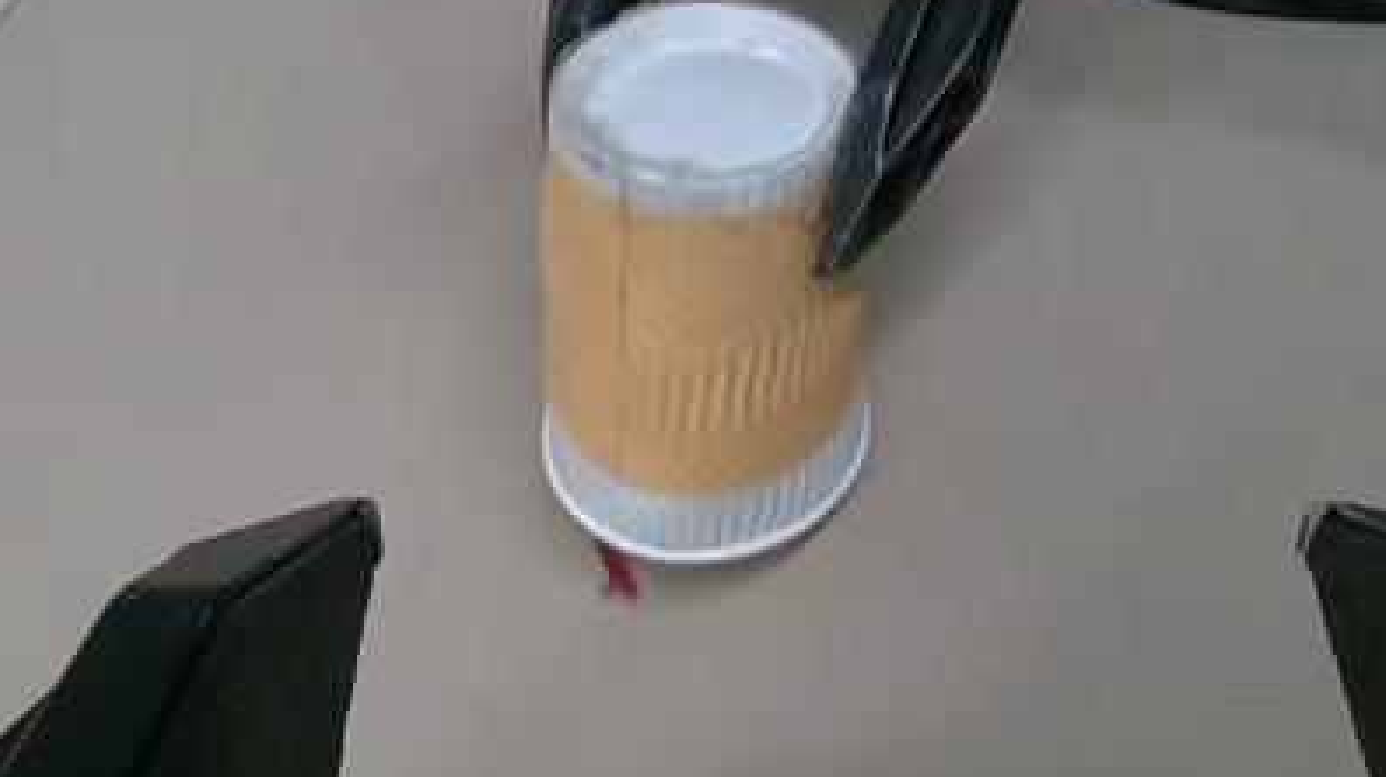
Let's figure out how wide the held cup at (698, 288) is. Round it.
Answer: In reality, the held cup at (698, 288) is 6 centimeters wide.
From the camera, how far is the held cup at (698, 288)? Round it.
Answer: From where the picture was taken, the held cup at (698, 288) is about 24 centimeters away.
How long would the held cup at (698, 288) be if I held it up to a ruler? Round it.
Answer: The longest measurement of the held cup at (698, 288) is around 10 centimeters.
